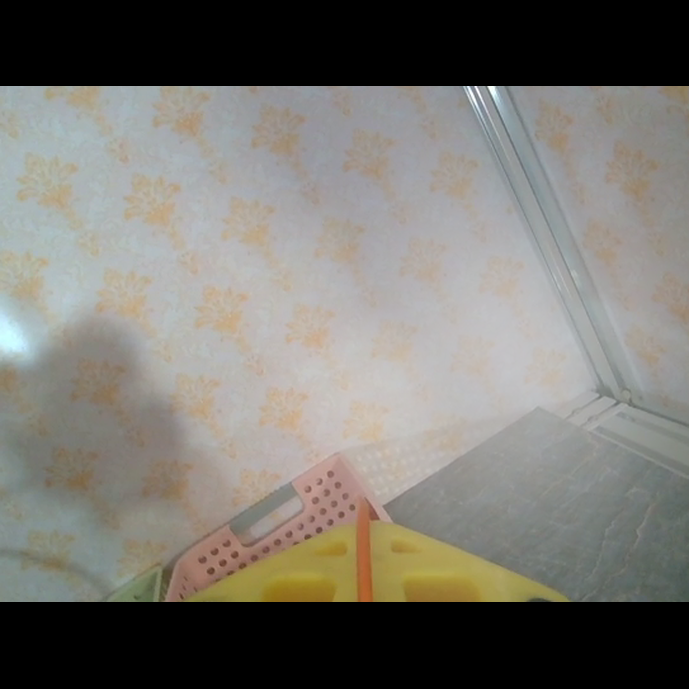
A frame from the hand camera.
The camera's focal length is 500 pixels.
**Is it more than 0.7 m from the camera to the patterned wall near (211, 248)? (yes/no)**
No.

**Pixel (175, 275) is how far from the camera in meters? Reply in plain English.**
The camera sees pixel (175, 275) at a depth of 0.508 m.

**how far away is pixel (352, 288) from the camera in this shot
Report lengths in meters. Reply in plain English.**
The estimated depth of pixel (352, 288) from the camera is 0.536 m.

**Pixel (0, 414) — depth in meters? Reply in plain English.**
Pixel (0, 414) lies at roughly 0.500 m from the camera.

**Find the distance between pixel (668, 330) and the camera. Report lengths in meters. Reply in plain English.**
The range from the camera to pixel (668, 330) is 0.463 m.

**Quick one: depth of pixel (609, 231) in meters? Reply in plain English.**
The distance from the camera to pixel (609, 231) comes out to 0.466 m.

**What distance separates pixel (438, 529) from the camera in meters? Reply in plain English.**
From the viewpoint of this photo, pixel (438, 529) is 0.475 m away.

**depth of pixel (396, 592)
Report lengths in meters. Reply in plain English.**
Judging by eye, pixel (396, 592) is 0.065 m from the camera.

